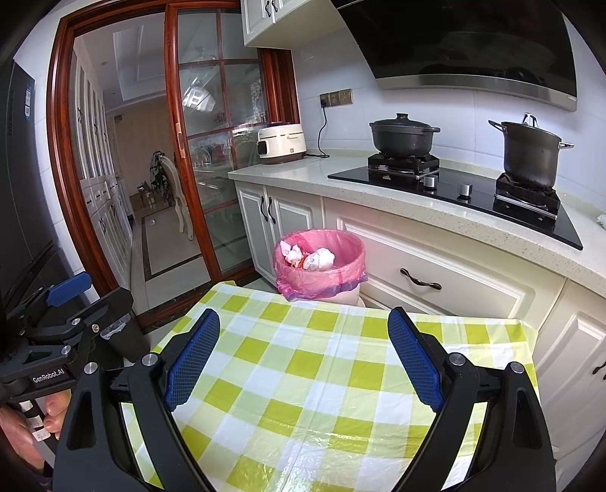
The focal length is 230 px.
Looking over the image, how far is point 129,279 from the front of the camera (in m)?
1.80

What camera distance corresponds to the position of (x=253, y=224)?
52.00 inches

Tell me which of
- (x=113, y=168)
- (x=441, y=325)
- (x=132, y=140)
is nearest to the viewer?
(x=441, y=325)

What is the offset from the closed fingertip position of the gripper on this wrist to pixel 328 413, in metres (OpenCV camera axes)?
(0.036, 0.215, 0.168)

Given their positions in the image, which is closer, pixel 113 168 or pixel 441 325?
pixel 441 325

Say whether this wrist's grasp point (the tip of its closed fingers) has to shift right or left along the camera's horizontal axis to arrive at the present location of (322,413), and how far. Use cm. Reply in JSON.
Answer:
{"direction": "right", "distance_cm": 2.6}

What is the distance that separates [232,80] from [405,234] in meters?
1.47

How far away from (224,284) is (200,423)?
0.41 m

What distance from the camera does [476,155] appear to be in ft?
2.38

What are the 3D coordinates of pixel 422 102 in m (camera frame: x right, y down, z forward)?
(0.536, -0.673, 0.808)

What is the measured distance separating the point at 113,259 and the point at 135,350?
2.877ft

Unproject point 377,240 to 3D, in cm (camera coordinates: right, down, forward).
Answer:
(20.9, -2.9, 64.5)

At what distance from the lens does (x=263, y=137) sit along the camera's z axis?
1218mm

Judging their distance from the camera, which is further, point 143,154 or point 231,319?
point 143,154

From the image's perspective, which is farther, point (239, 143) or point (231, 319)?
point (239, 143)

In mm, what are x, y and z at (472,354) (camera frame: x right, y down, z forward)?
(320, 198, 329)

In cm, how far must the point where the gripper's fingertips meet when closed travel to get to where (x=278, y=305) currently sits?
42.6

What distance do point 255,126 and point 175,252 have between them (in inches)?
64.24

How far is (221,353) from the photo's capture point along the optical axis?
0.42 m

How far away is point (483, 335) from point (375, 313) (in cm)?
25.2

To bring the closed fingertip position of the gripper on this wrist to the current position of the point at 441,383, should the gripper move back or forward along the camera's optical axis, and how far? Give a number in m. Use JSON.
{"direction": "back", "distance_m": 0.062}

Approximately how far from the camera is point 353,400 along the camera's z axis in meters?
0.31

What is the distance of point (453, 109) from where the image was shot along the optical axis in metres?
0.71

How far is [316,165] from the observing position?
1051 mm

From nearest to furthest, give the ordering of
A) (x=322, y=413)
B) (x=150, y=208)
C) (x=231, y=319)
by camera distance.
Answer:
1. (x=322, y=413)
2. (x=231, y=319)
3. (x=150, y=208)

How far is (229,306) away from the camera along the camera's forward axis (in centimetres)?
55.2

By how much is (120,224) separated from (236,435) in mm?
2910
